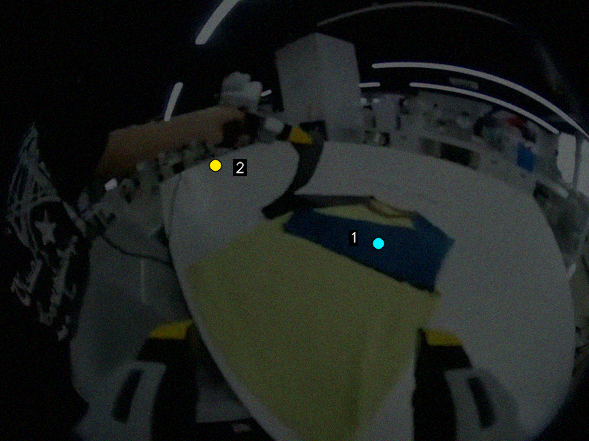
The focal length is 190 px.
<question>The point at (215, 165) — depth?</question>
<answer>48.9 inches</answer>
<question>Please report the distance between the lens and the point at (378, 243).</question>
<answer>12.5 inches</answer>
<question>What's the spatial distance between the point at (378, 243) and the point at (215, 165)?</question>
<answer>51.8 inches</answer>
